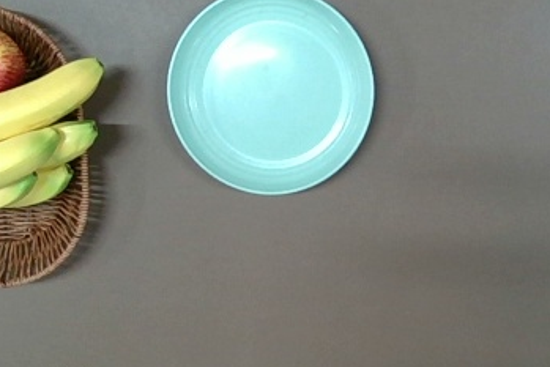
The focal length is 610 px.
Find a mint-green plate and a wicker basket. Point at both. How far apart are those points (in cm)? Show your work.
Mint-green plate: pixel (270, 76), depth ≈ 59.9 cm
Wicker basket: pixel (8, 246), depth ≈ 63.3 cm
Offset across the image ≈ 32.4 cm
Depth offset = 63.3 − 59.9 = 3.4 cm
Distance = √(offset across the image² + depth offset²) = √(32.4² + 3.4²) = 32.6 cm
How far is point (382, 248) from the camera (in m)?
0.632
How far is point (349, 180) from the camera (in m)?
0.621
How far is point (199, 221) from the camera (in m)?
0.633
